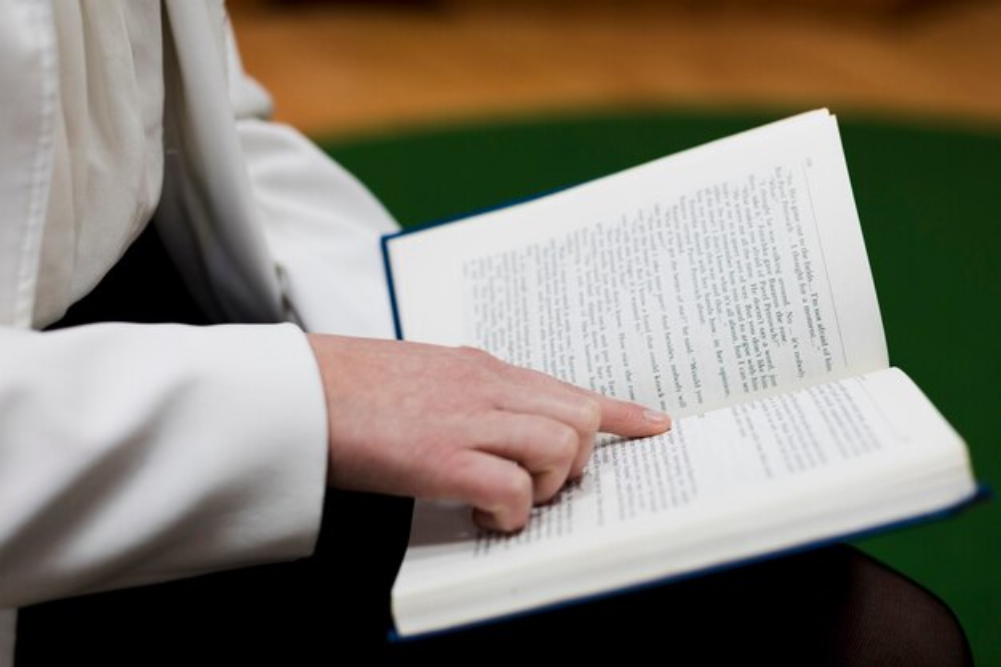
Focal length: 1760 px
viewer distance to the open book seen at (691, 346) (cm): 71.2
